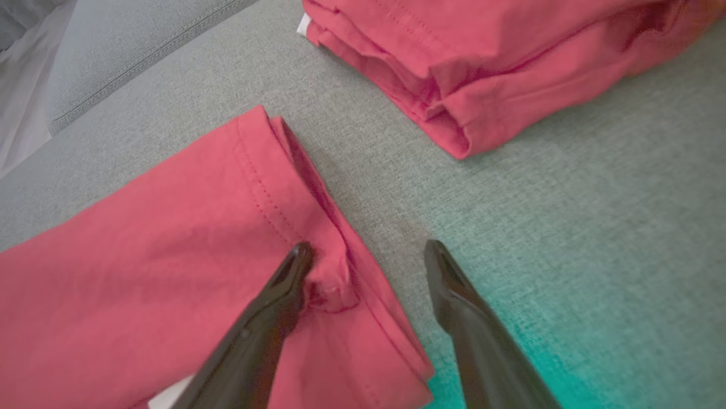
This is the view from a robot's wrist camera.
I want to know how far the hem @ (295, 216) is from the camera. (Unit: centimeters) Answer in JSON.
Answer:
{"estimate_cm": 10.2}
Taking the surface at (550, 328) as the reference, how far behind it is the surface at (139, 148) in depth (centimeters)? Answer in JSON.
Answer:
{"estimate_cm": 8.1}
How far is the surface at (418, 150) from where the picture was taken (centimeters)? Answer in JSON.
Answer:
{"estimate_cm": 11.4}
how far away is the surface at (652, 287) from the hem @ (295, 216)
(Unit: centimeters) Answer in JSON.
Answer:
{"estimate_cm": 11.6}
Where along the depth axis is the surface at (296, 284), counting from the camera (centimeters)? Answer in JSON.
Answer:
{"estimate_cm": 8.6}
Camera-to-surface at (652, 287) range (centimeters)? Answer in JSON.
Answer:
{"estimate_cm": 8.0}
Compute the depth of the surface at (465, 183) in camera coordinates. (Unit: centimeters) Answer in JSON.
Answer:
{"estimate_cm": 10.3}
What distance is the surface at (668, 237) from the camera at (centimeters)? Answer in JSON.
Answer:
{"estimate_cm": 8.3}
